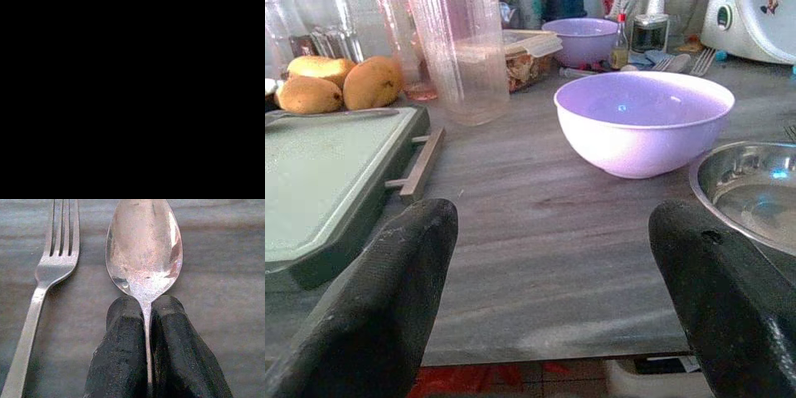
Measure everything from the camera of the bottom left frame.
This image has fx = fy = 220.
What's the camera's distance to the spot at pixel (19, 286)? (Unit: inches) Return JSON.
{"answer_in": 4.3}
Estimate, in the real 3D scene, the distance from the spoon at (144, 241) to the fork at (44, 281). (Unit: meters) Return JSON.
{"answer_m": 0.057}
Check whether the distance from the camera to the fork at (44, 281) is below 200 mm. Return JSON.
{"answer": true}
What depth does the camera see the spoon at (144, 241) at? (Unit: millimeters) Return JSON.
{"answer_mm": 118}
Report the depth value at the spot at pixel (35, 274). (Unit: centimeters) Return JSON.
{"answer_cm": 10.8}
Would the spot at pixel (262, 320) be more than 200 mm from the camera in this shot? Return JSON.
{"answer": false}
